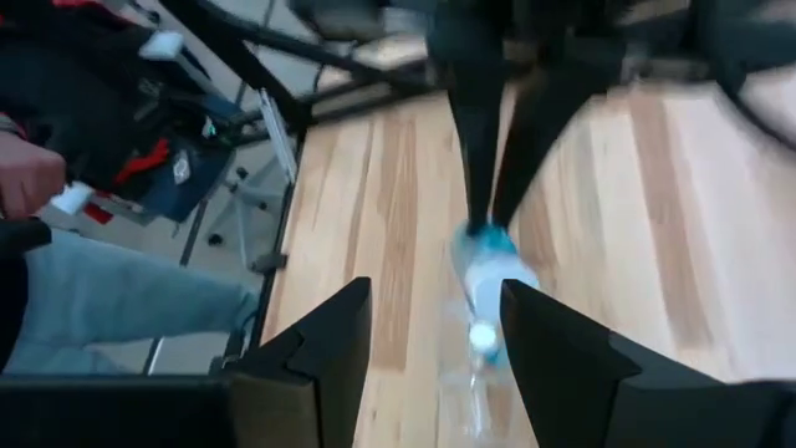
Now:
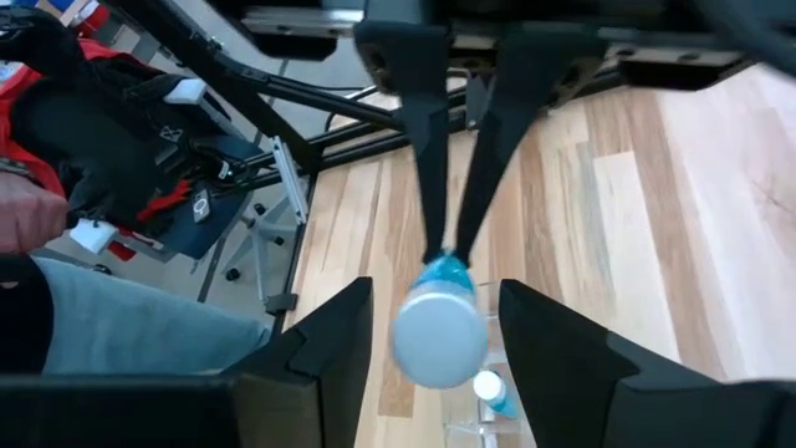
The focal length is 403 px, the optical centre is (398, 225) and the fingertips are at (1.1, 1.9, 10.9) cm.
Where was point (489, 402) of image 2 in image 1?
[482, 353]
